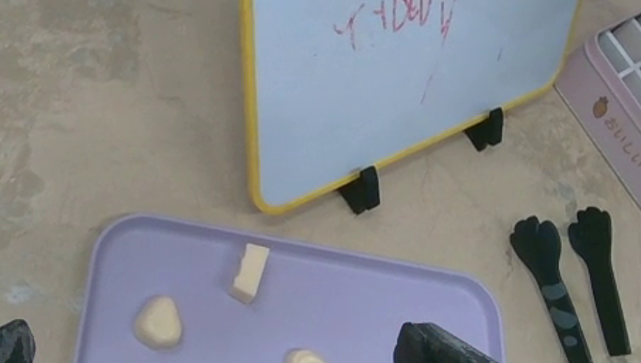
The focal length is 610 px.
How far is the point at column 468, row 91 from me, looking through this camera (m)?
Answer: In camera coordinates, the point at column 468, row 91 has a depth of 0.506 m.
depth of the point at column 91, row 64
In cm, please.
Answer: The point at column 91, row 64 has a depth from the camera of 43.0 cm.
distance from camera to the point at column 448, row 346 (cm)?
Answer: The estimated depth of the point at column 448, row 346 from the camera is 13.0 cm.
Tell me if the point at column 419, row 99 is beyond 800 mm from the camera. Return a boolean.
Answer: False
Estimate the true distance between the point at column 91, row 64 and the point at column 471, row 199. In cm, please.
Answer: distance from the point at column 91, row 64 to the point at column 471, row 199 is roughly 32.3 cm
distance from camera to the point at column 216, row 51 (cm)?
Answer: The estimated depth of the point at column 216, row 51 from the camera is 48.1 cm.
